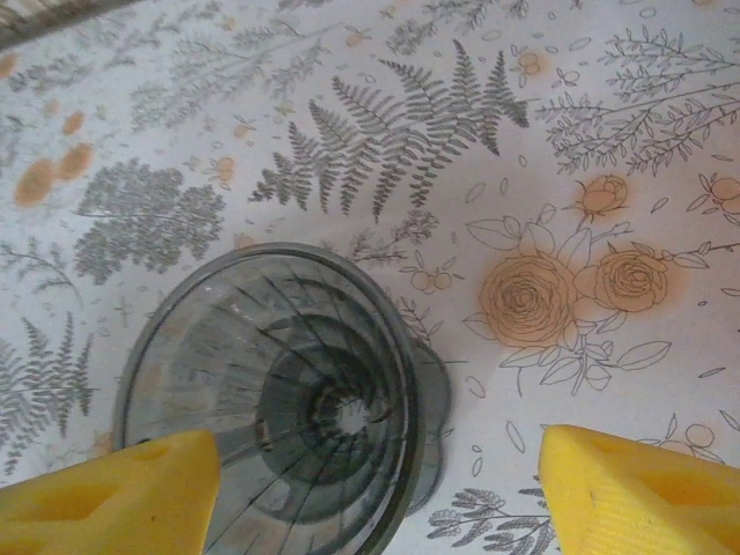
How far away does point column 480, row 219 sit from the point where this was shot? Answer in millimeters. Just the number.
213

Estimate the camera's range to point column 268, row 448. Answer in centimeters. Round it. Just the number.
18

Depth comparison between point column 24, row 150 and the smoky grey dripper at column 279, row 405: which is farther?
point column 24, row 150

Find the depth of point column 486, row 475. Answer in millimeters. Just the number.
181

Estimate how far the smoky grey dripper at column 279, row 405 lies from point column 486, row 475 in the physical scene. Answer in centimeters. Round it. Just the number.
9

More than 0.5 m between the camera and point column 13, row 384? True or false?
False

